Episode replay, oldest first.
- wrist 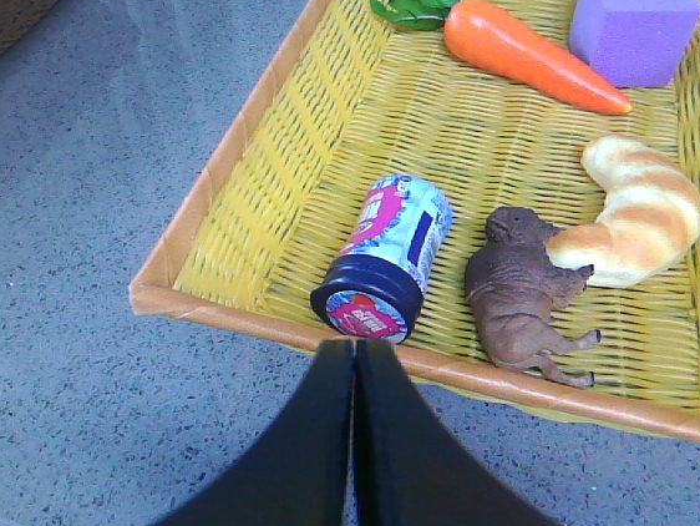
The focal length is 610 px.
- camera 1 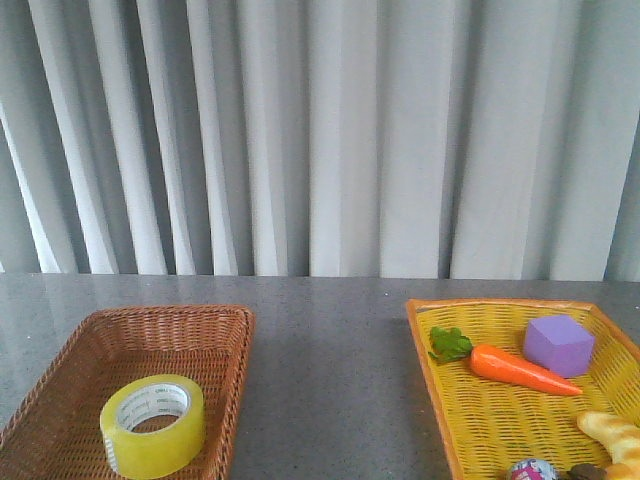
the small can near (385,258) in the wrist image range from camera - 277 millimeters.
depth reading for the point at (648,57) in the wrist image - 410 millimeters.
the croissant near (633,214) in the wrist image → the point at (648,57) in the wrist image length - 161 millimeters.
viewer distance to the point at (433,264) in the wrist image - 336 millimeters.
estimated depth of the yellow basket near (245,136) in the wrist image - 305 millimeters.
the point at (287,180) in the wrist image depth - 343 millimeters.
